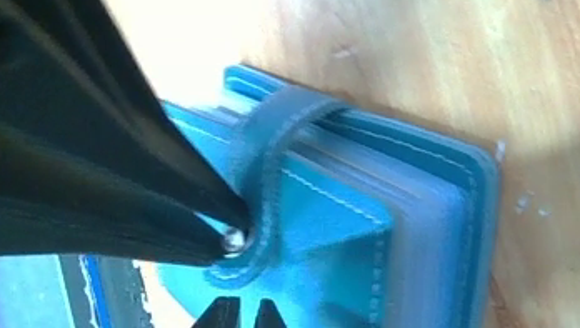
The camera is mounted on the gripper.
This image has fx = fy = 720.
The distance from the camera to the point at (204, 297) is 0.182 metres.
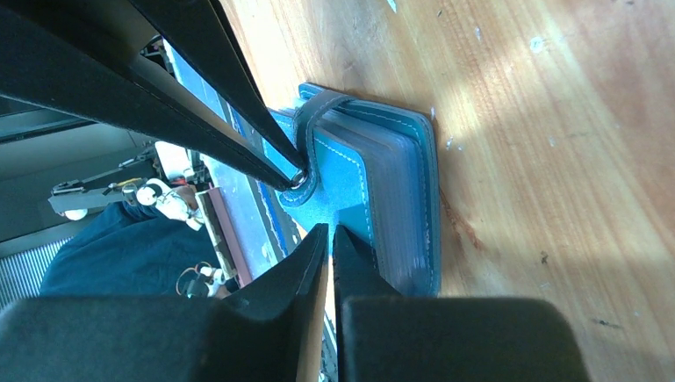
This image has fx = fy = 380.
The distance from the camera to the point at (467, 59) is 0.096 metres.
